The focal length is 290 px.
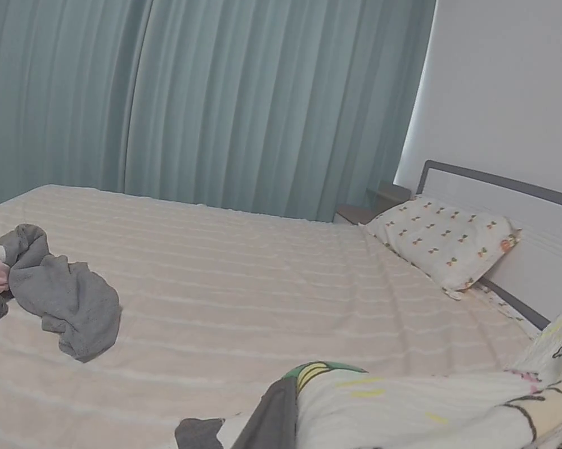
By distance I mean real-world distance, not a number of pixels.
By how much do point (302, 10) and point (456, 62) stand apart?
0.91 m

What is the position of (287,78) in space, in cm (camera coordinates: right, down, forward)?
(2.8, -82.4, 154.6)

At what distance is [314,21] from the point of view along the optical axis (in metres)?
1.46

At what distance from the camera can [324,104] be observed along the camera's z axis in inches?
64.52

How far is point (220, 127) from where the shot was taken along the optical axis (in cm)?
156.1

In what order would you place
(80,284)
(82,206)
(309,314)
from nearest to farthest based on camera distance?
(80,284) → (309,314) → (82,206)

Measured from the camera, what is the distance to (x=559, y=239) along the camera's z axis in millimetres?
745

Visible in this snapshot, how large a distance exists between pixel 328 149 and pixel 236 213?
2.413ft

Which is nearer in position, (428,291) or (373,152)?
(428,291)

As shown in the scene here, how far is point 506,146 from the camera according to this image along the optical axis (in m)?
1.02

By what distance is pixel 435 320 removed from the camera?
70.5 cm

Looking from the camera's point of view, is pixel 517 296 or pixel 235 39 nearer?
pixel 517 296

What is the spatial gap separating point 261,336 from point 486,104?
55.84 inches

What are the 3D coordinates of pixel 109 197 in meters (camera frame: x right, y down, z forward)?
(-0.783, -0.125, 1.228)

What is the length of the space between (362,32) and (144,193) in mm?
1588

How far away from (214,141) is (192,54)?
495mm

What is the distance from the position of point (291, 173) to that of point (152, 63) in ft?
3.24

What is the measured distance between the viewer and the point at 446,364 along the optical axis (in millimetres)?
522

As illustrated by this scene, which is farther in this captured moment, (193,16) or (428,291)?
(193,16)

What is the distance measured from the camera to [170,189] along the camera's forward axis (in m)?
1.61

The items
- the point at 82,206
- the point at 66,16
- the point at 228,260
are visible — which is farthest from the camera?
the point at 66,16

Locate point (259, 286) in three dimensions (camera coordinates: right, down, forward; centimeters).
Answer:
(-5.7, 16.0, 74.5)

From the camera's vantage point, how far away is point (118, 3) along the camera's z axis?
1225 mm
